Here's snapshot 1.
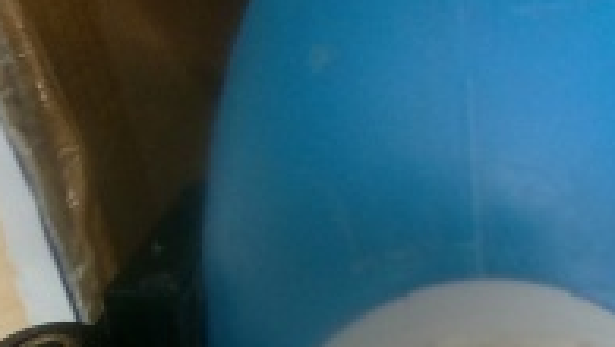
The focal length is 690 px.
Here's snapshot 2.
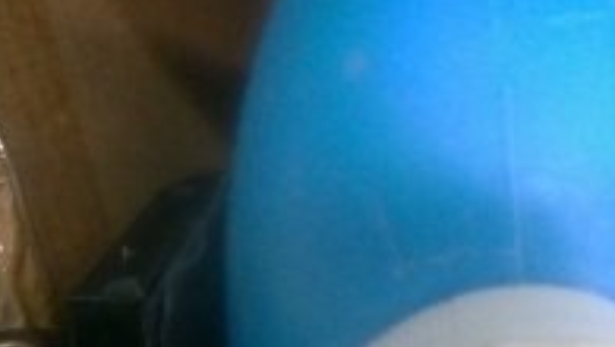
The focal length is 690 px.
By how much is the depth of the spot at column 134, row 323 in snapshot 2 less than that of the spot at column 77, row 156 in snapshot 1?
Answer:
2.2 centimeters.
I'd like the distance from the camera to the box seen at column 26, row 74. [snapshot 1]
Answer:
About 9.0 centimeters.
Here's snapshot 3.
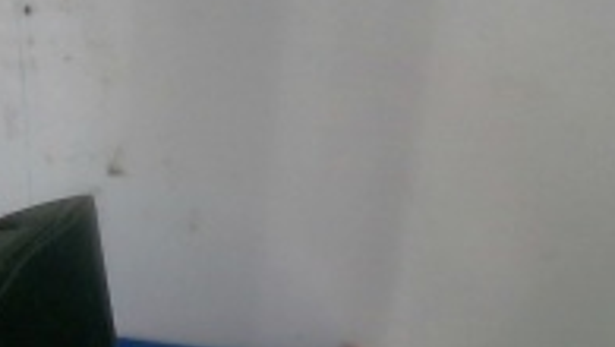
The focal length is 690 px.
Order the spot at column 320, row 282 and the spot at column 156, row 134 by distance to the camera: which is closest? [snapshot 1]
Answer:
The spot at column 320, row 282.
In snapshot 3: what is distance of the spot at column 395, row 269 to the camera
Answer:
About 30.8 centimeters.
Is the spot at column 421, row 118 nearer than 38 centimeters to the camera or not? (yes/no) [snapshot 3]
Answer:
Yes.
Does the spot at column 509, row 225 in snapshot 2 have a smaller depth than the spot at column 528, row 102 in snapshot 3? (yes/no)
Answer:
Yes.
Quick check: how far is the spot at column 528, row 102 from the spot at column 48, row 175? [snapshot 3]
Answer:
About 21.5 centimeters.
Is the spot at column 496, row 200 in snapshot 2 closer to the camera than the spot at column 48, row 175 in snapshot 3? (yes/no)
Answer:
Yes.
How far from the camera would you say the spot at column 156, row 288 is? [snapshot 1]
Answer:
About 7.6 centimeters.
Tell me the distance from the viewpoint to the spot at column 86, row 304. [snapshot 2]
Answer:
About 7.3 centimeters.
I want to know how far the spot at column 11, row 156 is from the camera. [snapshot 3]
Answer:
About 32.3 centimeters.
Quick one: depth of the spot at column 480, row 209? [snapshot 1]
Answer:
About 6.6 centimeters.
